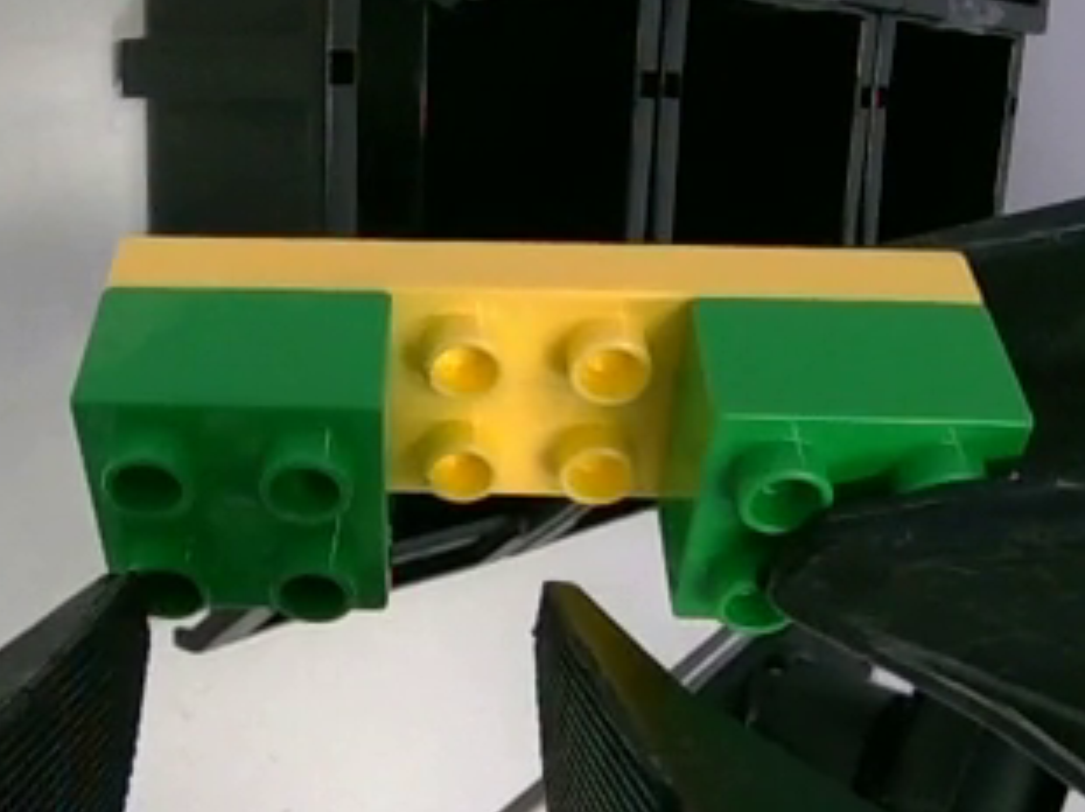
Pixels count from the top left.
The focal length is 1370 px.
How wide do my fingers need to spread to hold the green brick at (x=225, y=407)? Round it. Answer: 3 cm wide.
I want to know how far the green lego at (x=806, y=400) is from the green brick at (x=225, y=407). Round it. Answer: Close to 6 cm.
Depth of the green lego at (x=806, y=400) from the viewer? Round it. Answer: I'd say 13 cm.
